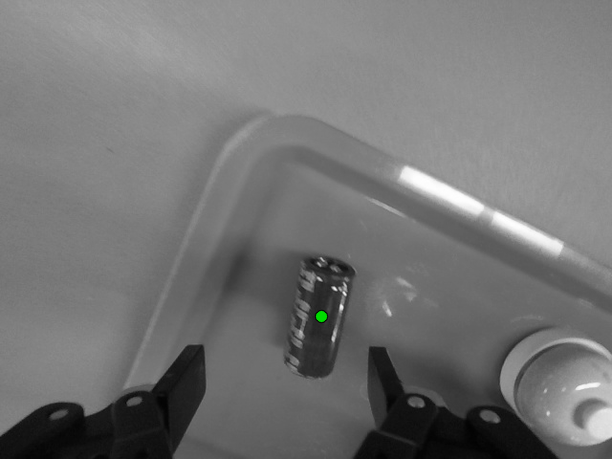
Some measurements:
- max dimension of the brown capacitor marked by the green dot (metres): 0.067
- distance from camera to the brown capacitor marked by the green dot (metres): 0.193
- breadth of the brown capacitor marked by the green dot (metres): 0.028
